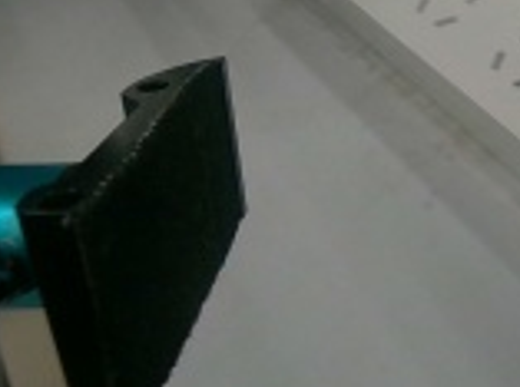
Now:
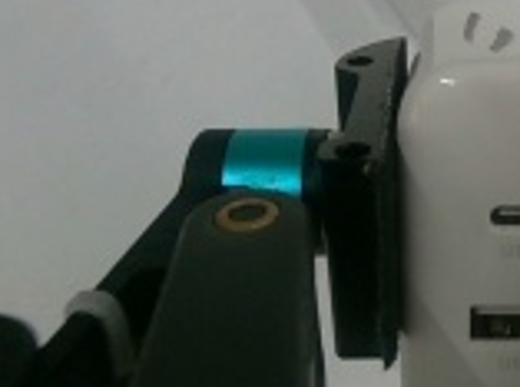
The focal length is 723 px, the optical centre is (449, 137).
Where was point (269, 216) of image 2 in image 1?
on the gripper
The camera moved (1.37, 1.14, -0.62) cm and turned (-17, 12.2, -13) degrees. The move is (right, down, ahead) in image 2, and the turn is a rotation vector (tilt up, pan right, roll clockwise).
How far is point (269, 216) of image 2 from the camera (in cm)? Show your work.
In image 1: it moves with the camera, so can't triangulate
Depth by eye ~ 7.8 cm
